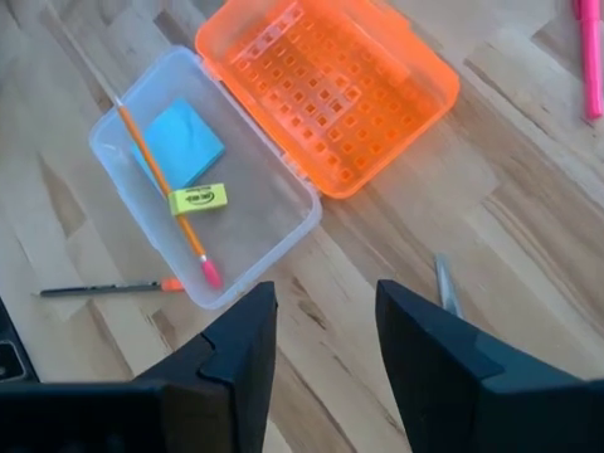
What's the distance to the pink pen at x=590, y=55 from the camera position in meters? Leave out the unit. 0.31
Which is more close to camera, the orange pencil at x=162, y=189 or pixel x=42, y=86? orange pencil at x=162, y=189
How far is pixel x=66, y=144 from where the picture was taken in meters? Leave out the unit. 0.44
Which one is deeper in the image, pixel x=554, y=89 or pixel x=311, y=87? pixel x=311, y=87
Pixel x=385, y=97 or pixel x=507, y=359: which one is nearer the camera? pixel x=507, y=359
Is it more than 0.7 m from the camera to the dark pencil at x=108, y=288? No
